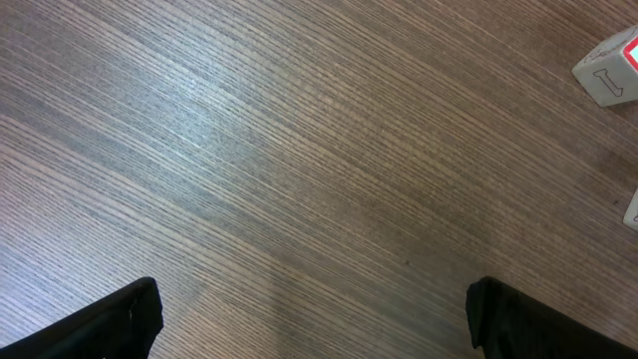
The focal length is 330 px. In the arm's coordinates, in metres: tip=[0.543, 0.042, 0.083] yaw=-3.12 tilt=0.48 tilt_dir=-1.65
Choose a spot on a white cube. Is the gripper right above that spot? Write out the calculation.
White cube: at (605, 71)
Where the gripper would land: (310, 241)
Offset right in the image ≈ 0.159 m
Offset up in the image ≈ 0.098 m
Image right, in the arm's axes = (cos(yaw), sin(yaw)) = (cos(-3.12), sin(-3.12)) = (-1.000, -0.022)
Image up, in the arm's axes = (-sin(yaw), cos(yaw)) = (0.022, -1.000)
Move = offset right × image right + offset up × image up = 0.159 × (-1.000, -0.022) + 0.098 × (0.022, -1.000) = (-0.157, -0.101) m
Goal = tip + move = (0.543, 0.042) + (-0.157, -0.101) = (0.386, -0.059) m
Distance to move = √((-0.157)² + (-0.101)²) = 0.187 m
Lined up (within 0.02 m)? 0.187 ≥ 0.02, so no
